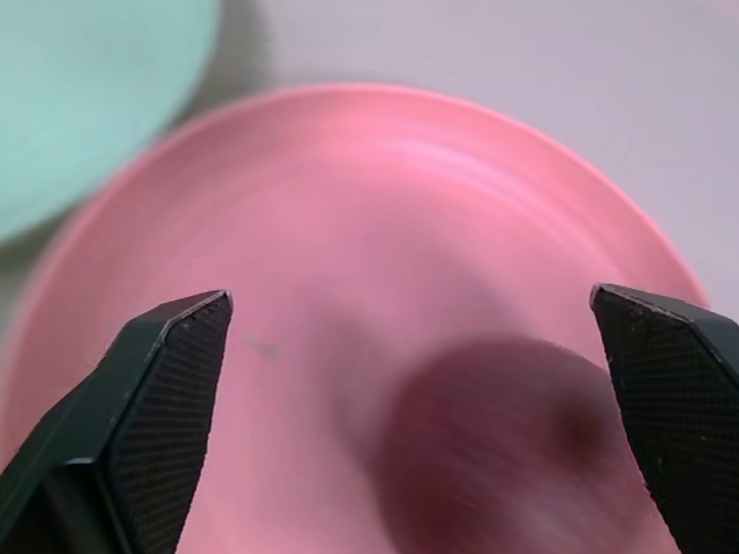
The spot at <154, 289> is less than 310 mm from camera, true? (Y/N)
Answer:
Y
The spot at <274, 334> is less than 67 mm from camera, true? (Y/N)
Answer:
N
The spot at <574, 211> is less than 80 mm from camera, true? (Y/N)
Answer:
N
